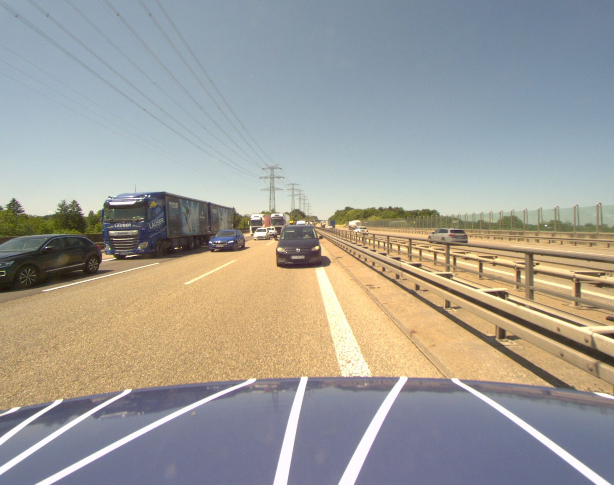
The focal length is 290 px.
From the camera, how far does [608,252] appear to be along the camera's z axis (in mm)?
20514

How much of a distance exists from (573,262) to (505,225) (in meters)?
25.1

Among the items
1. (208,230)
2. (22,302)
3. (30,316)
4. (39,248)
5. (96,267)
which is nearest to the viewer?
(30,316)

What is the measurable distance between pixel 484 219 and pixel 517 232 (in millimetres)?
6915

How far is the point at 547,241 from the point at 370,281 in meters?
30.2

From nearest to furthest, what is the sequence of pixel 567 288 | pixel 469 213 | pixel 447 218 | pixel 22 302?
1. pixel 567 288
2. pixel 22 302
3. pixel 469 213
4. pixel 447 218

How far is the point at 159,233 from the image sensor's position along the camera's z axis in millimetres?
17096

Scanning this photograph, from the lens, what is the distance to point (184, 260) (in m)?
15.7

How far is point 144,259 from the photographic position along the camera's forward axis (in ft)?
54.7

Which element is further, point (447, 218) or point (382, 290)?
point (447, 218)

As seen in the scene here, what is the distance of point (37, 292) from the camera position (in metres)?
8.40

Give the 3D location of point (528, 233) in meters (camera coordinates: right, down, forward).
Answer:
(23.61, -1.04, 31.70)

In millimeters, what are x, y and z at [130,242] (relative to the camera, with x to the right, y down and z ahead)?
(-9507, -15, 15661)

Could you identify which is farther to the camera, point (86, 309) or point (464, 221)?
point (464, 221)

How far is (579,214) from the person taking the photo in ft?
85.2

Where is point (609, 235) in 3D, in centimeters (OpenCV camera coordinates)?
(2360, -56, 2324)

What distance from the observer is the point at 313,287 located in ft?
26.5

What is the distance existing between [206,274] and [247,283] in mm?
2901

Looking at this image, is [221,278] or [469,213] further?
[469,213]

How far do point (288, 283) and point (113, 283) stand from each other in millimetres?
5894

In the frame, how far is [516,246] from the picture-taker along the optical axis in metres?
25.2

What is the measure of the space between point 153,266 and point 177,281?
4.89 m

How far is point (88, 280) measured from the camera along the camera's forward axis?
10.4 meters
